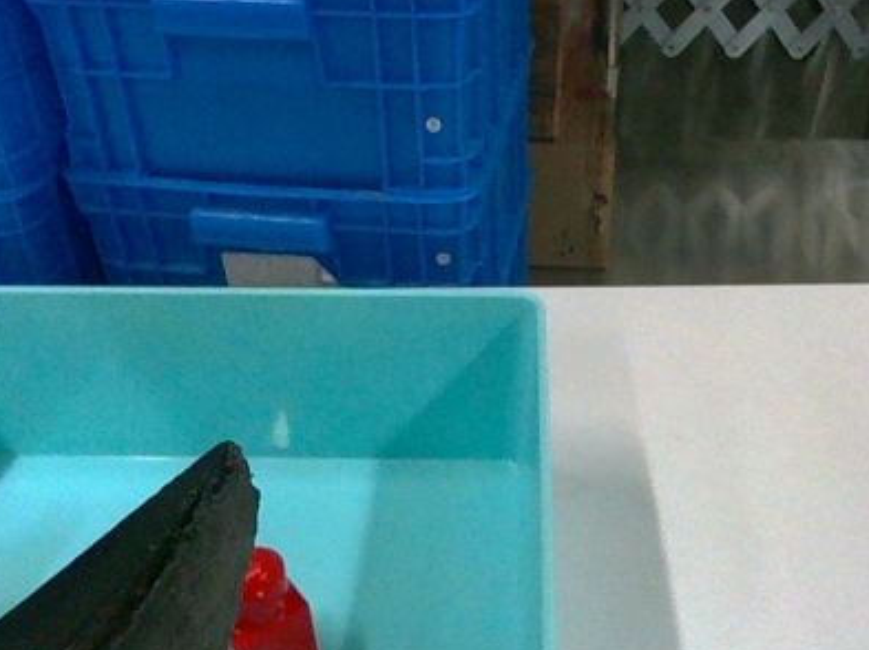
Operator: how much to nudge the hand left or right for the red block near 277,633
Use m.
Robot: 0.107 m left, roughly.
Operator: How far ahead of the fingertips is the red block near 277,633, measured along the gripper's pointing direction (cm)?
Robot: 14.2 cm more.
